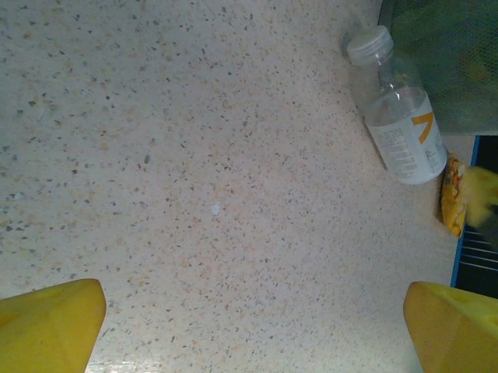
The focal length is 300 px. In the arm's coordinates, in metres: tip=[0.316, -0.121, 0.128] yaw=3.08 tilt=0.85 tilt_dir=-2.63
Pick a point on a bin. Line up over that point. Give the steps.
Bin: pixel (451, 63)
Going straight down, the gripper lands at: (117, 235)
Gap right in the image ≈ 0.312 m
Gap up in the image ≈ 0.153 m
Image right, in the arm's axes = (cos(yaw), sin(yaw)) = (cos(3.08), sin(3.08)) = (-0.998, 0.062)
Image up, in the arm's axes = (-sin(yaw), cos(yaw)) = (-0.062, -0.998)
Move = gap right × image right + gap up × image up = 0.312 × (-0.998, 0.062) + 0.153 × (-0.062, -0.998) = (-0.321, -0.133) m
New position = tip + move = (0.316, -0.121) + (-0.321, -0.133) = (-0.005, -0.254) m
Distance to move = √((-0.321)² + (-0.133)²) = 0.347 m
Lined up before moving (within 0.02 m)? 0.347 ≥ 0.02, so no
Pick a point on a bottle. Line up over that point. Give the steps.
Bottle: pixel (397, 116)
Going straight down, the gripper lands at: (117, 235)
Gap right in the image ≈ 0.264 m
Gap up in the image ≈ 0.094 m
Image right, in the arm's axes = (cos(yaw), sin(yaw)) = (cos(3.08), sin(3.08)) = (-0.998, 0.062)
Image up, in the arm's axes = (-sin(yaw), cos(yaw)) = (-0.062, -0.998)
Move = gap right × image right + gap up × image up = 0.264 × (-0.998, 0.062) + 0.094 × (-0.062, -0.998) = (-0.269, -0.077) m
New position = tip + move = (0.316, -0.121) + (-0.269, -0.077) = (0.047, -0.198) m
Distance to move = √((-0.269)² + (-0.077)²) = 0.280 m
Lined up before moving (within 0.02 m)? 0.280 ≥ 0.02, so no
